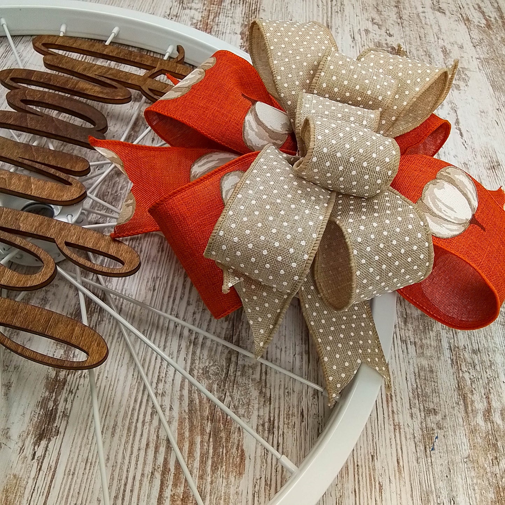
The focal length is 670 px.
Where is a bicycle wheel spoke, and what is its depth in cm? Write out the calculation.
Pixel: (207, 333)
Endpoints: (84, 277), (326, 392)
Size in the image = sqrt((326 - 84)^2 + (392 - 277)^2) = 268 px
Physical size ≈ 17.8 cm
Depth = focal length * physical size / size in the image = 670 * 17.8 / 268 = 44.5 cm
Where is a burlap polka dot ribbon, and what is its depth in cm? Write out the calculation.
Pixel: (329, 195)
Endpoints: (329, 31), (332, 401)
Size in the image = sqrt((332 - 329)^2 + (401 - 31)^2) = 370 px
Physical size ≈ 21.7 cm
Depth = focal length * physical size / size in the image = 670 * 21.7 / 370 = 39.3 cm
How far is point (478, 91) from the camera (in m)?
0.669
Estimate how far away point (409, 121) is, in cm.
43.3
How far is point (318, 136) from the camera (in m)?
0.377
